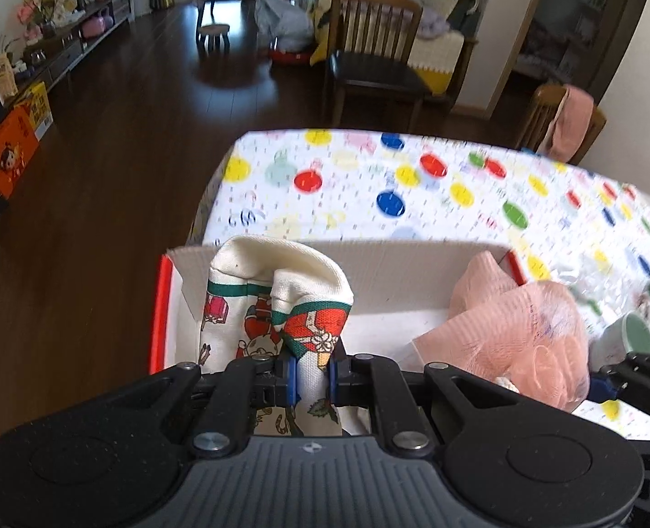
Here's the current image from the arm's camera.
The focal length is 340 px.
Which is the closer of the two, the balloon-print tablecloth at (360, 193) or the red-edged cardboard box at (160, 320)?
The red-edged cardboard box is nearer.

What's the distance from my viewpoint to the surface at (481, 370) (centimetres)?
It's 16.4 centimetres away.

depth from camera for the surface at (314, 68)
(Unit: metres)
Depth: 2.035 metres.

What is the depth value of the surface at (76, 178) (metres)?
It's 1.288 metres away.

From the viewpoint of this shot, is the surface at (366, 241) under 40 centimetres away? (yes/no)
yes

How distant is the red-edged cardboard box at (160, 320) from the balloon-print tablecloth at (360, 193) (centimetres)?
About 29.9 centimetres apart.

